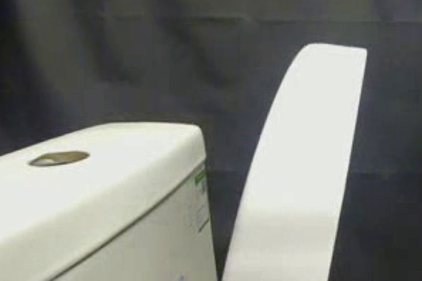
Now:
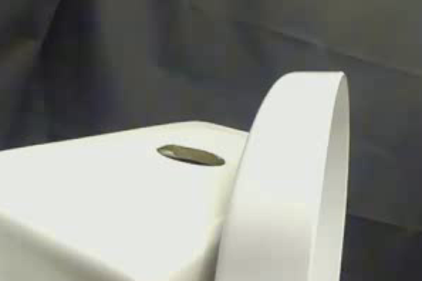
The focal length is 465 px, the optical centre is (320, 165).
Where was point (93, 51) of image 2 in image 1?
[37, 82]
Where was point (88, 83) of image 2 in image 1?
[40, 114]
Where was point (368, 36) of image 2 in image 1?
out of view
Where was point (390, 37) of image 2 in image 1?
out of view
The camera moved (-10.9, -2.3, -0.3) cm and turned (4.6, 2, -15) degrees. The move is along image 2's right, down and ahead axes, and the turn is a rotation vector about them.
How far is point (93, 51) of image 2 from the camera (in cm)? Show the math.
Match in image 1: (37, 82)
Lens distortion: too large to triangulate
Depth by eye ≈ 91.3 cm
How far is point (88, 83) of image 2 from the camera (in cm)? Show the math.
Match in image 1: (40, 114)
Lens distortion: too large to triangulate
Depth by eye ≈ 92.6 cm
